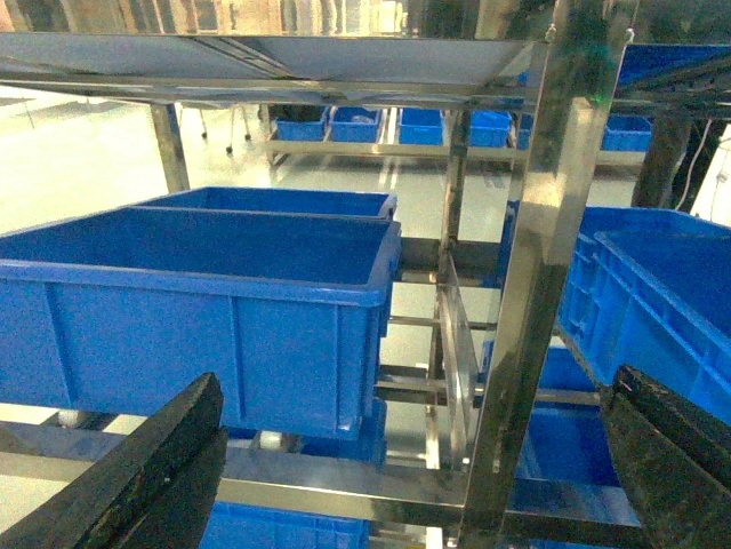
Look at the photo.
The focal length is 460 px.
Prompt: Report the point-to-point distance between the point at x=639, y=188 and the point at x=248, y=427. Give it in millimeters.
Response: 933 millimeters.

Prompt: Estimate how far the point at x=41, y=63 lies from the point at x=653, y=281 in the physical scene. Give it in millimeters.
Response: 645 millimeters.

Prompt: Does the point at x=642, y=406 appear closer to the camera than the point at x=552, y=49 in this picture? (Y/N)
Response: Y.

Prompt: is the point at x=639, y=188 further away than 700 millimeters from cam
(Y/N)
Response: Y.

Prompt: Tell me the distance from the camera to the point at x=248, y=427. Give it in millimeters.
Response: 487 millimeters.

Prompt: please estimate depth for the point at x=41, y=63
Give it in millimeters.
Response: 452 millimeters.

